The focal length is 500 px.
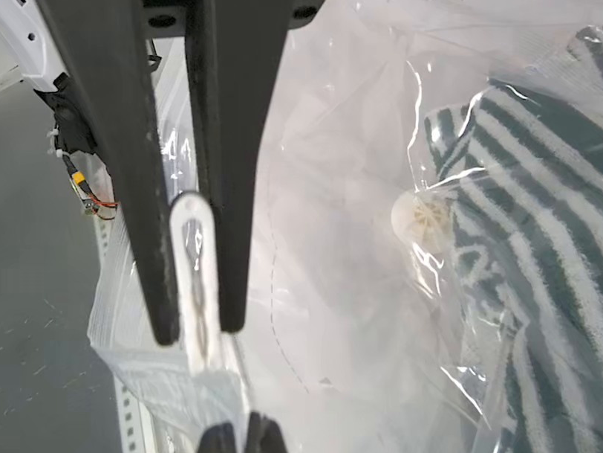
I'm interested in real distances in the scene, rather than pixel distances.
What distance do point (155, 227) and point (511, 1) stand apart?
531mm

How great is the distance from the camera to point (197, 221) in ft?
0.318

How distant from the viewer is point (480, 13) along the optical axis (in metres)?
0.519

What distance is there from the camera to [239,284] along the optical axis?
103 millimetres

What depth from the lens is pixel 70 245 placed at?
498 mm

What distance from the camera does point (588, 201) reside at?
0.254 m

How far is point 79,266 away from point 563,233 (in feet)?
1.365

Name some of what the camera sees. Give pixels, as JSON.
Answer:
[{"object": "bag", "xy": [356, 93]}]

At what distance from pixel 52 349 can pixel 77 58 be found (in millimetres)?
431

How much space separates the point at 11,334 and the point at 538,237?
1.484 ft

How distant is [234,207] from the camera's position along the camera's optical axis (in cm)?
9.9

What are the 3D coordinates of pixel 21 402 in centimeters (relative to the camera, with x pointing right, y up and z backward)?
(-24.7, -14.2, -42.6)

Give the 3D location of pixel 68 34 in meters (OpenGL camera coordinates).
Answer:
(-0.040, 0.031, -0.079)

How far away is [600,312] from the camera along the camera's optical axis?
0.769 feet

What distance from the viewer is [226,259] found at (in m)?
0.101
